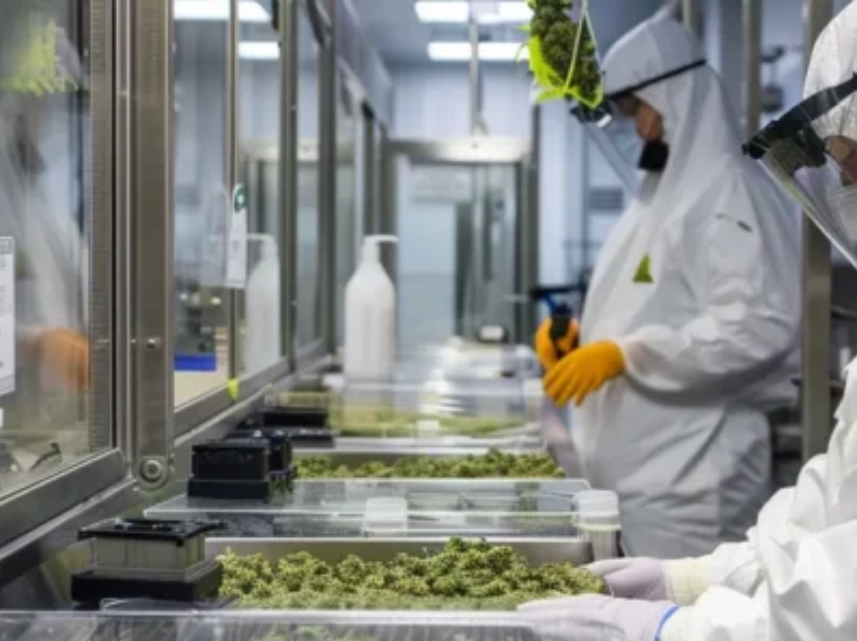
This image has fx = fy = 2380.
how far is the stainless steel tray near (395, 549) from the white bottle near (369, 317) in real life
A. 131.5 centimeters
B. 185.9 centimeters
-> B
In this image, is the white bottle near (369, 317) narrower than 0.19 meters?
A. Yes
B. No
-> A
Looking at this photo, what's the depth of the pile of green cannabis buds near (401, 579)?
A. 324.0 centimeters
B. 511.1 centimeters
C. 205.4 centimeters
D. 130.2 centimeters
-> C
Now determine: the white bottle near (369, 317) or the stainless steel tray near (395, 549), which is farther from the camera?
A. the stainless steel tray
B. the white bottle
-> B
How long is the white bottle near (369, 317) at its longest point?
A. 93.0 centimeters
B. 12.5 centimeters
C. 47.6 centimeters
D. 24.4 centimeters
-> D
